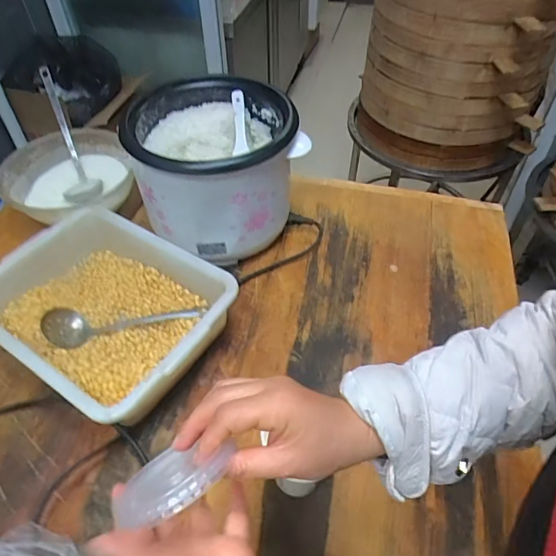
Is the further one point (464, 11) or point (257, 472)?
point (464, 11)

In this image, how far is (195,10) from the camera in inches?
63.14

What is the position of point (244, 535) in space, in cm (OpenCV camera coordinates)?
(-2.5, 18.7, 33.3)

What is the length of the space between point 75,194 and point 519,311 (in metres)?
0.859

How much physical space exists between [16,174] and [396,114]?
1054 millimetres

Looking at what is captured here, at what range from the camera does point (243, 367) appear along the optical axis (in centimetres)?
70.3

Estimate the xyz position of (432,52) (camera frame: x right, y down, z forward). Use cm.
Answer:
(44.7, -65.2, 132.1)

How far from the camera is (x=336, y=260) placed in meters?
0.854

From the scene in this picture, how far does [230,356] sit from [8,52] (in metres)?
1.389

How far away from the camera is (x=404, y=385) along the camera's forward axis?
34.2 centimetres

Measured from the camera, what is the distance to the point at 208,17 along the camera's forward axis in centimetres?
162.8

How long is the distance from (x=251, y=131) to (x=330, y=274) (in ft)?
1.031

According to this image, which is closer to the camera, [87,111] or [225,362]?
[225,362]

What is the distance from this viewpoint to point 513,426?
342 mm

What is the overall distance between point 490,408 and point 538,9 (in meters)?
1.235

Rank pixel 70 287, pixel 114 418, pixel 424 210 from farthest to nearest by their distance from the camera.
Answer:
pixel 424 210 > pixel 70 287 > pixel 114 418

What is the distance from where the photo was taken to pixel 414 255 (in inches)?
32.24

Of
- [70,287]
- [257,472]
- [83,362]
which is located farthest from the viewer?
[70,287]

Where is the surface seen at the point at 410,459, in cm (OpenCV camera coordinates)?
(9.4, 12.9, 32.6)

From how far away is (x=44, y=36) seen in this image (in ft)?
4.705

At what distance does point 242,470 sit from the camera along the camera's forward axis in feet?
1.016

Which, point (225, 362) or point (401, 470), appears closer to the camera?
point (401, 470)

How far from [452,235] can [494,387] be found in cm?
58.4
